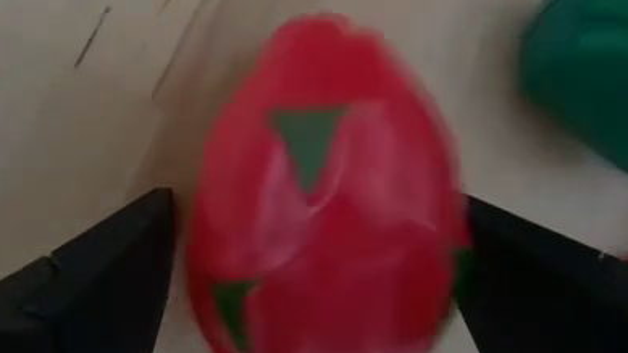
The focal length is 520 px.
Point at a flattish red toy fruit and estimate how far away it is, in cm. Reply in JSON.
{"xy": [328, 249], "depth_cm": 8.0}
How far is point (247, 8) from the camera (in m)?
0.116
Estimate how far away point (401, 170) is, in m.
0.084
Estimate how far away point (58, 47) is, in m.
0.105
